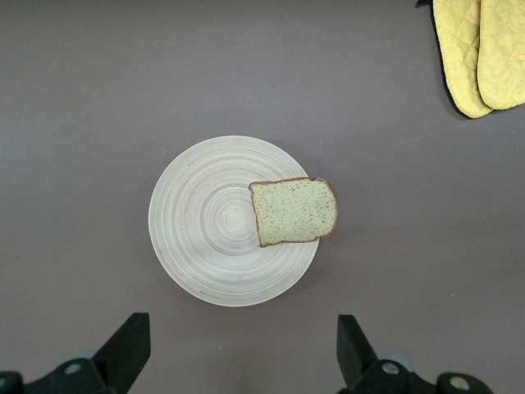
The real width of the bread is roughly 137mm.
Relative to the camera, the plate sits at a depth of 574mm.
